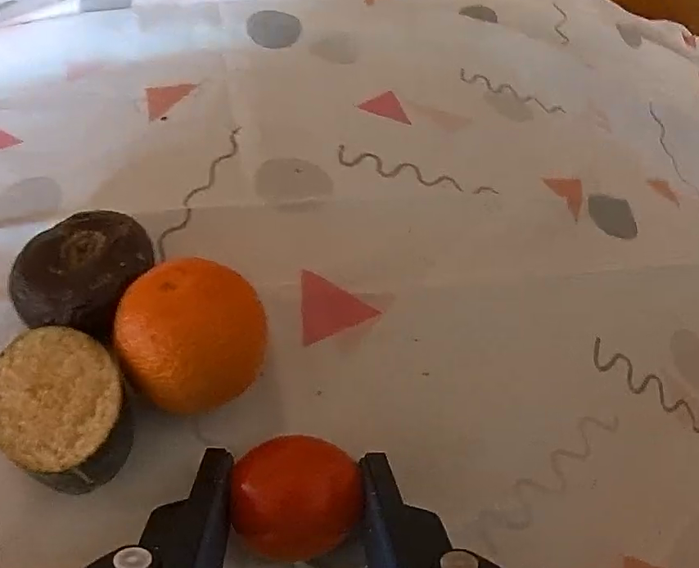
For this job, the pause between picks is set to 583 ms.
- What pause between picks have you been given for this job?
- 583 ms
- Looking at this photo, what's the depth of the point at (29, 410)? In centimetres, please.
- about 9.2 centimeters
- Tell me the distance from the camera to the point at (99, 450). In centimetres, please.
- about 9.4 centimeters
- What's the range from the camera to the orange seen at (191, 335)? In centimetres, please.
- about 10.9 centimeters
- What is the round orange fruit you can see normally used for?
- It is normally peeled and eaten, or squeezed for juice.
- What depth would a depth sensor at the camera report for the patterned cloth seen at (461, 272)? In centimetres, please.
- about 17.6 centimeters
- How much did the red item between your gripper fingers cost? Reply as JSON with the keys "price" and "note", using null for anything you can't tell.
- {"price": null, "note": "The price can't be told from the photo."}
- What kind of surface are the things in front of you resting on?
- They are resting on a pale cloth printed with triangles, rounded spots and wavy lines.
